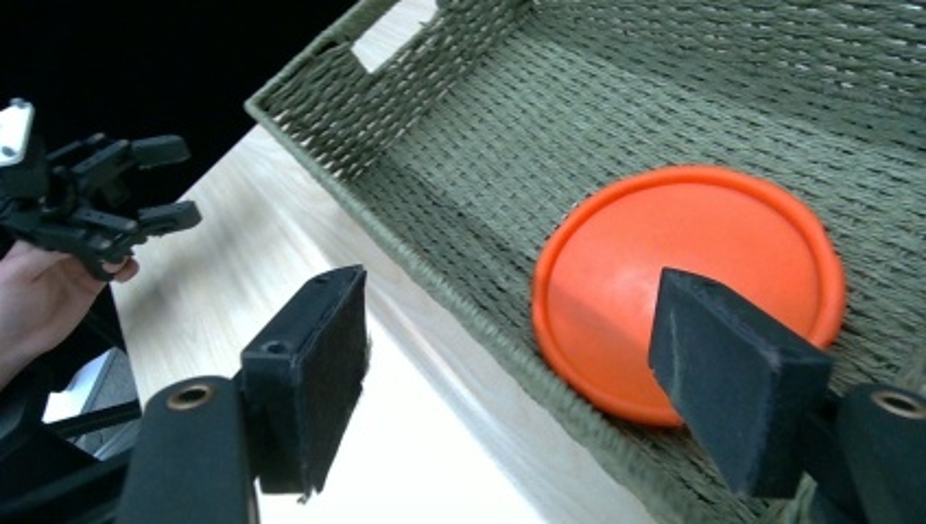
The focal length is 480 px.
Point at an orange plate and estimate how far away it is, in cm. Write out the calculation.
Position in the image: (699, 219)
Opposite edges: (547, 357), (813, 214)
Size in the image = √((813 − 547)² + (357 − 214)²) = 302 px
Real size ≈ 15.1 cm
Depth = focal length × real size ÷ size in the image = 480 × 15.1 ÷ 302 = 24.0 cm
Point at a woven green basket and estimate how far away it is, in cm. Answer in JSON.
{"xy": [544, 97], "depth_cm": 38.7}
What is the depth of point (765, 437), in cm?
6.9
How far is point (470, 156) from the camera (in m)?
0.39
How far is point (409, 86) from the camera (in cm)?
41.0
